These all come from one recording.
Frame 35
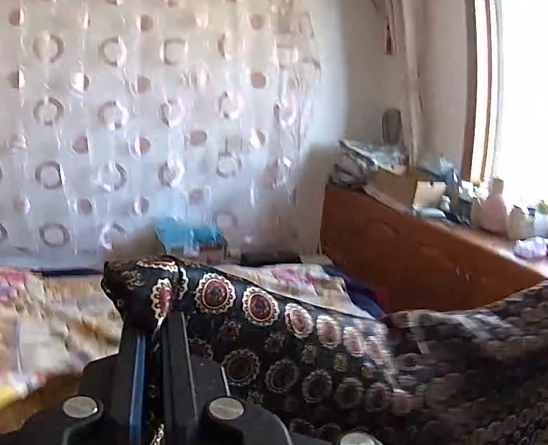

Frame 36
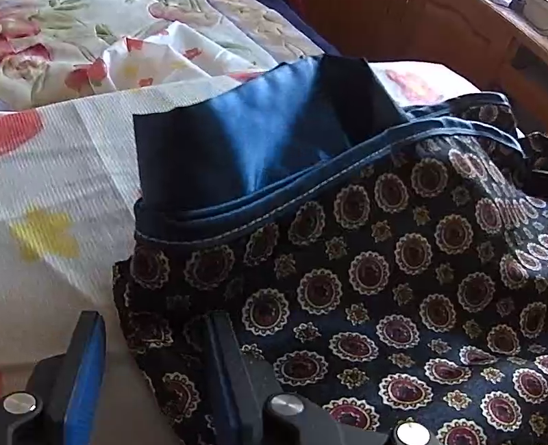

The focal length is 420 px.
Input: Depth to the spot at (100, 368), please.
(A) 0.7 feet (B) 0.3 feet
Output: (B) 0.3 feet
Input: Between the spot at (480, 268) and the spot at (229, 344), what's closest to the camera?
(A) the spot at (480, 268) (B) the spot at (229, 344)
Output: (B) the spot at (229, 344)
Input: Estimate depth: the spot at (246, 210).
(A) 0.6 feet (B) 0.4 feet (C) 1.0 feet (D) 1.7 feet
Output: (B) 0.4 feet
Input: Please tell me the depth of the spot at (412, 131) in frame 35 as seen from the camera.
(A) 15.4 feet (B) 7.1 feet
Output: (B) 7.1 feet
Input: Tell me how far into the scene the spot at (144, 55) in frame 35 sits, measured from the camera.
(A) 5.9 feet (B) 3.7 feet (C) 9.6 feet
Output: (A) 5.9 feet
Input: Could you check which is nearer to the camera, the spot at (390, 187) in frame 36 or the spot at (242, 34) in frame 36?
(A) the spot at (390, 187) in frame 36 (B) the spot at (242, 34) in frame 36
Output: (A) the spot at (390, 187) in frame 36
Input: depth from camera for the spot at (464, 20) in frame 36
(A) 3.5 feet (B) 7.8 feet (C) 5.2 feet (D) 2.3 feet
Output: (A) 3.5 feet
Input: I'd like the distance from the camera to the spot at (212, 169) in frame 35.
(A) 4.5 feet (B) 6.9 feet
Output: (B) 6.9 feet
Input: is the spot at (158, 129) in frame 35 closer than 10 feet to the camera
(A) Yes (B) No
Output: (A) Yes
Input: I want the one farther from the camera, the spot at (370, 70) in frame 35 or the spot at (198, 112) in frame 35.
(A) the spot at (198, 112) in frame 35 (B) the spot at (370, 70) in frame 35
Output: (B) the spot at (370, 70) in frame 35
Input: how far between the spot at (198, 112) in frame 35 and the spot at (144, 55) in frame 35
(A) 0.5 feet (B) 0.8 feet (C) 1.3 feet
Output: (C) 1.3 feet
